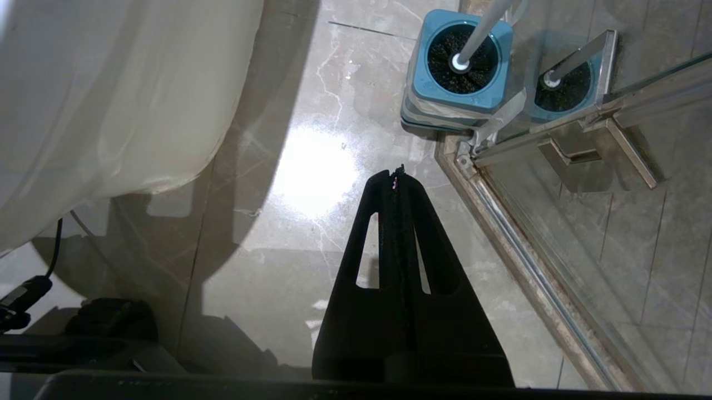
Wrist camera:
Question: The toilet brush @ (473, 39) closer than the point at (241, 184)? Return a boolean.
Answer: true

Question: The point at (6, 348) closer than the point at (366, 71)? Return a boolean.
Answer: true

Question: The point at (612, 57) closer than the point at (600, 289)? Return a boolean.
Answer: true

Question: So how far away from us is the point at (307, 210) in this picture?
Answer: 54.9 centimeters

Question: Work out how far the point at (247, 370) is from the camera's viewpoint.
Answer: 53.8 centimeters

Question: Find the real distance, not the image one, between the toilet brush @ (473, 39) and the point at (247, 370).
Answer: 53.6 centimeters

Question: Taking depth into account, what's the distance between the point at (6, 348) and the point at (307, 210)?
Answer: 35.3 centimeters

